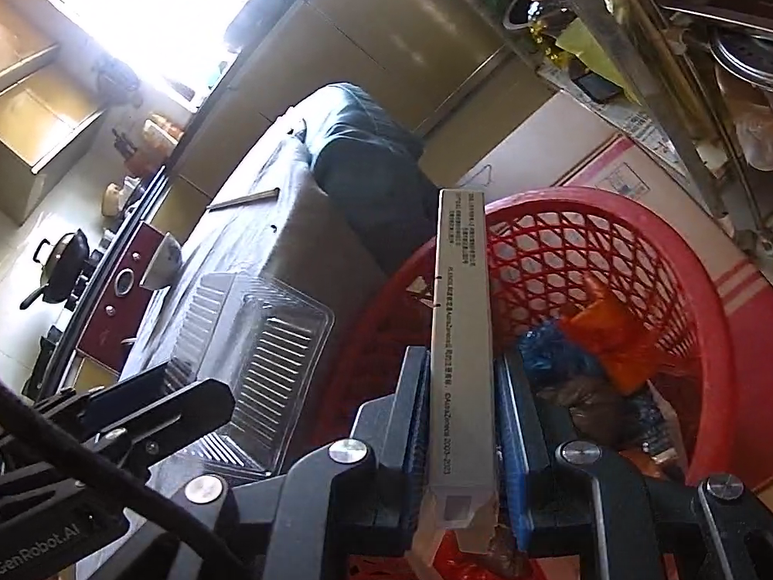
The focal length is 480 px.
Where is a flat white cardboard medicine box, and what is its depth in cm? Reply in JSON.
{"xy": [464, 332], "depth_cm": 11.9}
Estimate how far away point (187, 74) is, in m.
2.001
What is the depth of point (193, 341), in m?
0.417
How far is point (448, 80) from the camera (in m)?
1.674
